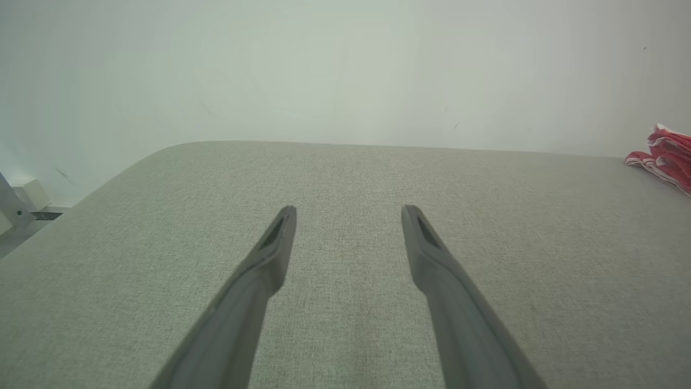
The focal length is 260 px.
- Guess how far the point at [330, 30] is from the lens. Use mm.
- Roughly 528 millimeters.
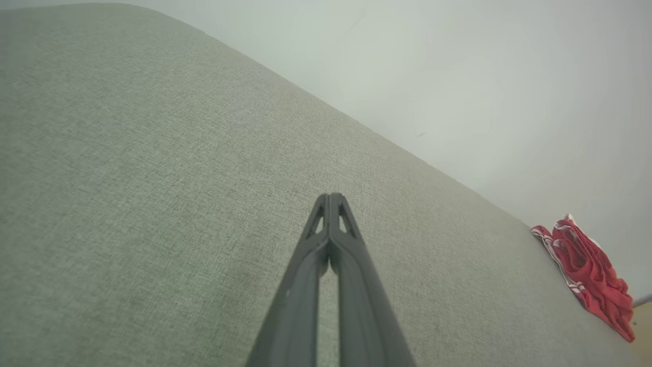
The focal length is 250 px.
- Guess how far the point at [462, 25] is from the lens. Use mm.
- Roughly 484 millimeters.
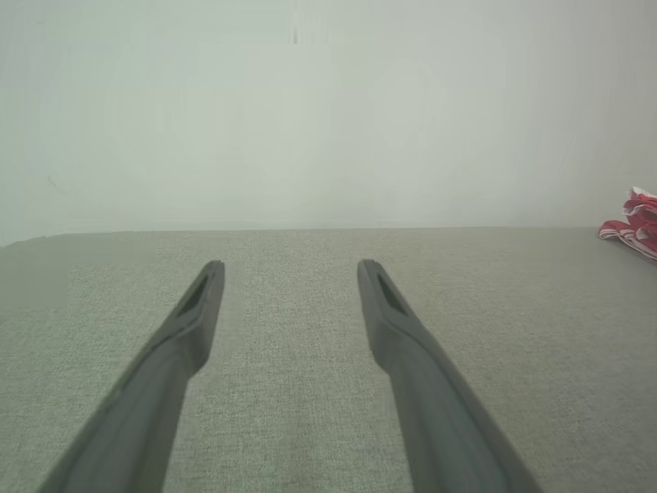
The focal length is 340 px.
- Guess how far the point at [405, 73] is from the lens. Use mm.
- Roughly 571 millimeters.
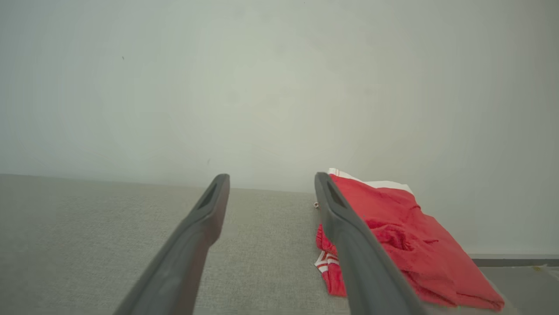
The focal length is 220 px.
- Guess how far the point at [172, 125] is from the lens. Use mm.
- Roughly 552 millimeters.
